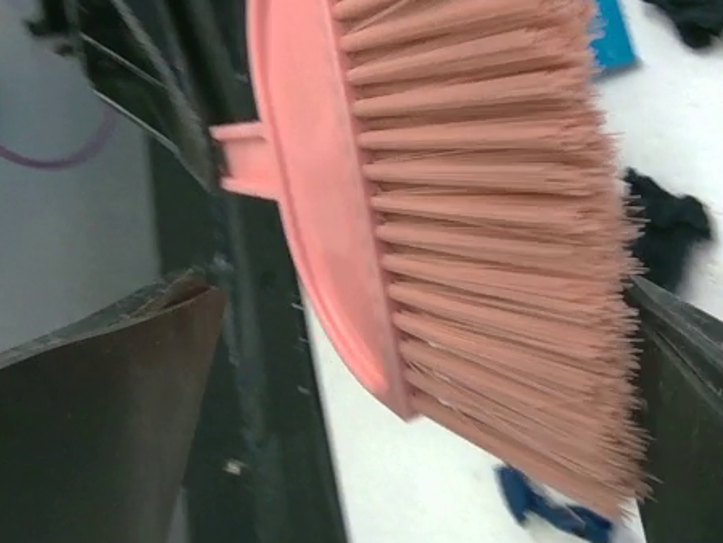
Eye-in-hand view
<question>Current distance from fingertips to the dark blue scrap at (543, 508)?</question>
<answer>around 26.2 cm</answer>
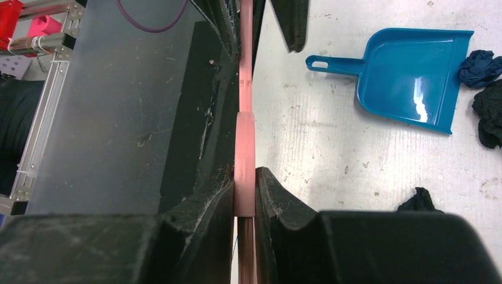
<question>Current distance from fingertips to the black scrap at (486, 105)?</question>
<answer>around 28.6 cm</answer>
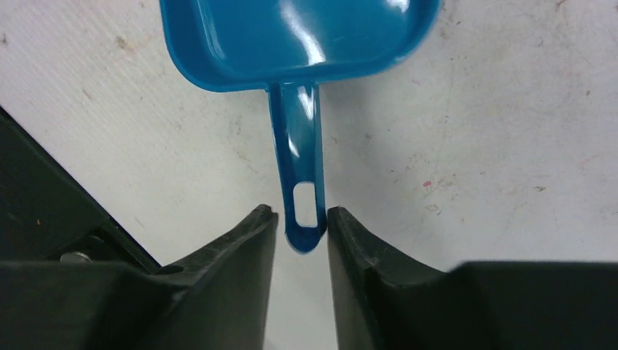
<question>Current distance from fingertips to the glossy blue dustpan at (280, 47)?</question>
<answer>around 7.8 cm</answer>
